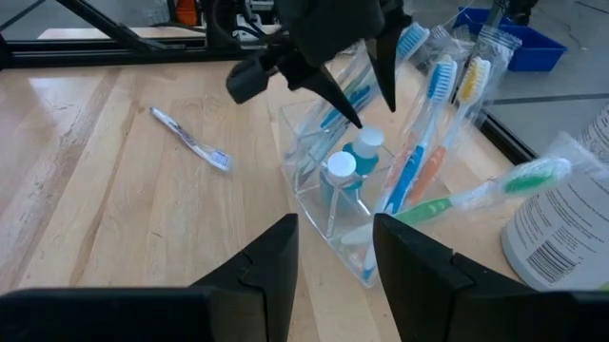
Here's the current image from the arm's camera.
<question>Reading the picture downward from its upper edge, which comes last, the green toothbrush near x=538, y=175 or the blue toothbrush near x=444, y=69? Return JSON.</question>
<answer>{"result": "the green toothbrush"}</answer>
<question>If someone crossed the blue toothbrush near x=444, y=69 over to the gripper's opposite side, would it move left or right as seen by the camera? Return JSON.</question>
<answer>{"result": "left"}</answer>
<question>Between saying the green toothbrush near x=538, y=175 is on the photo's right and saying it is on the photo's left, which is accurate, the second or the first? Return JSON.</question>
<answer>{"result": "the first"}</answer>
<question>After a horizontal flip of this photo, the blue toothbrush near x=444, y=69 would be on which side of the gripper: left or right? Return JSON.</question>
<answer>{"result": "left"}</answer>
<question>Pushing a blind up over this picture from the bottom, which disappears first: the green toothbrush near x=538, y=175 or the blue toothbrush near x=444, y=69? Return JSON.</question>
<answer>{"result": "the green toothbrush"}</answer>
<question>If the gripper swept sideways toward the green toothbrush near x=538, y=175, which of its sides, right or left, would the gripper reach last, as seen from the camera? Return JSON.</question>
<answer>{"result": "right"}</answer>
